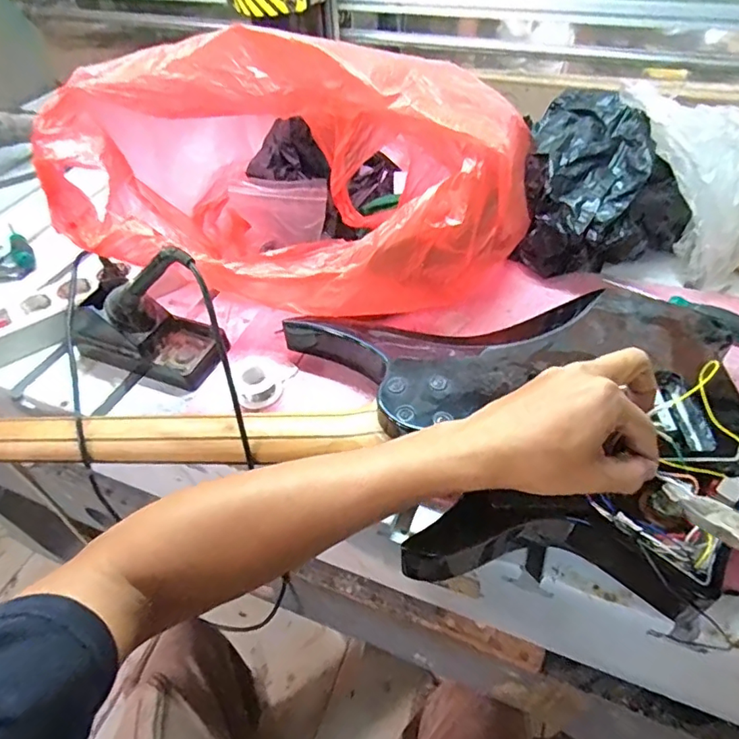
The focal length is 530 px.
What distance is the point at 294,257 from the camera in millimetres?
522

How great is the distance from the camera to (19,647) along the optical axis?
244 mm

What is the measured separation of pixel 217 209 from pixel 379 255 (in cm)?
30.1

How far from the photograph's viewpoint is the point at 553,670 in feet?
1.57

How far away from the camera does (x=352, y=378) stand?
1.714 ft

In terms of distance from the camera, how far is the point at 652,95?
1.712ft

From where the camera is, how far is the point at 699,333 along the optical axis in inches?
17.98

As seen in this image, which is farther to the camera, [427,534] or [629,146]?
[629,146]

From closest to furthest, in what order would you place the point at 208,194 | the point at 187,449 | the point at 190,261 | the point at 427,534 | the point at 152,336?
1. the point at 427,534
2. the point at 190,261
3. the point at 187,449
4. the point at 152,336
5. the point at 208,194

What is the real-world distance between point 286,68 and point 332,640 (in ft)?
3.42

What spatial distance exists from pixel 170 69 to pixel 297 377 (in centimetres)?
31.1

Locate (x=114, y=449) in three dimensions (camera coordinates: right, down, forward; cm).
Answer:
(-22.0, 6.9, 45.5)

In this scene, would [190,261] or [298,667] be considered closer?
[190,261]

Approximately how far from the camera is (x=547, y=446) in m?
0.32

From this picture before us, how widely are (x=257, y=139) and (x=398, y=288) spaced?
315mm

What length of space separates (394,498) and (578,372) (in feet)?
0.47

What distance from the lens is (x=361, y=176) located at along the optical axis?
638 mm

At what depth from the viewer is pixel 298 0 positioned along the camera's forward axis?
2.320 feet

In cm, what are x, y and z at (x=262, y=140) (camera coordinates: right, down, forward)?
(-13.7, -29.3, 67.8)

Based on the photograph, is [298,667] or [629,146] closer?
[629,146]

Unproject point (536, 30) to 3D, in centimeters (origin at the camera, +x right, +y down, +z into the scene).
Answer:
(37.4, -75.8, 118.4)

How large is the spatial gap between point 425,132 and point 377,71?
72mm

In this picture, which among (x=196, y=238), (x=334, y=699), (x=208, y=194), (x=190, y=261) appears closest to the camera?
(x=190, y=261)
